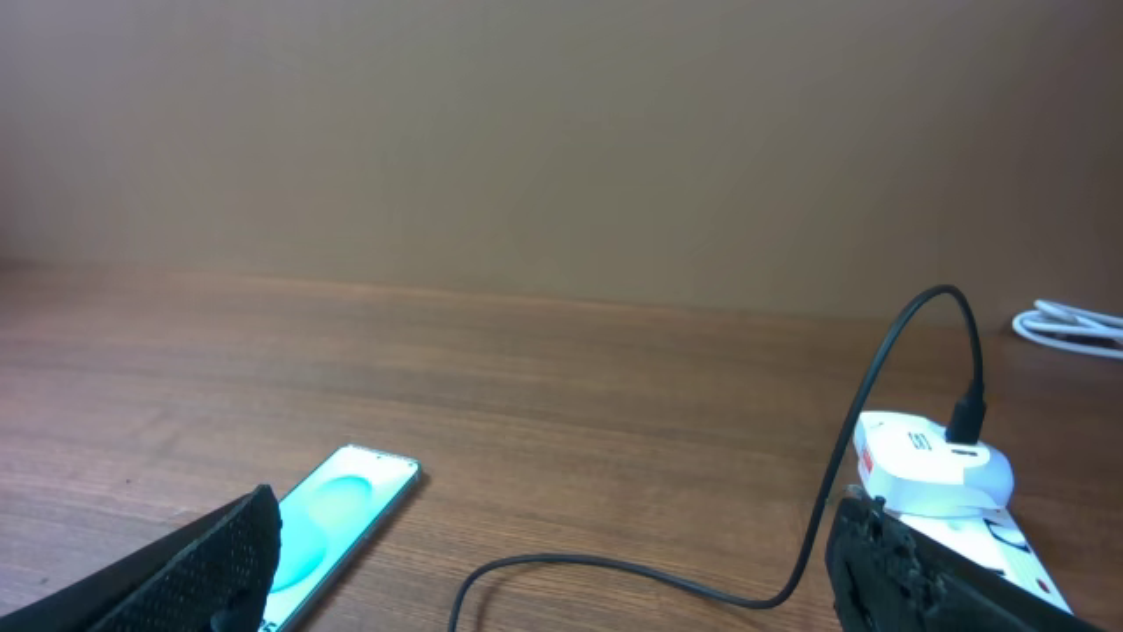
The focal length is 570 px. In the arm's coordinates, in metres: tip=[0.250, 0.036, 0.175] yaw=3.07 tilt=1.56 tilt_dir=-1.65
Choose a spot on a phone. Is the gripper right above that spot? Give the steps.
Phone: at (341, 501)
Where the gripper would land: below the picture
Error right in the picture ≈ -0.136 m
Error up in the picture ≈ 0.198 m
Picture right, in the arm's axes = (cos(yaw), sin(yaw)) = (cos(3.07), sin(3.07)) = (-0.997, 0.072)
Picture up, in the arm's axes = (-sin(yaw), cos(yaw)) = (-0.072, -0.997)
Move = error right × picture right + error up × picture up = -0.136 × (-0.997, 0.072) + 0.198 × (-0.072, -0.997) = (0.121, -0.207) m
Target = tip + move = (0.250, 0.036) + (0.121, -0.207) = (0.371, -0.171) m
Length of the move = √(0.121² + (-0.207)²) = 0.240 m
Lined up (within 0.02 m)? 0.240 ≥ 0.02, so no
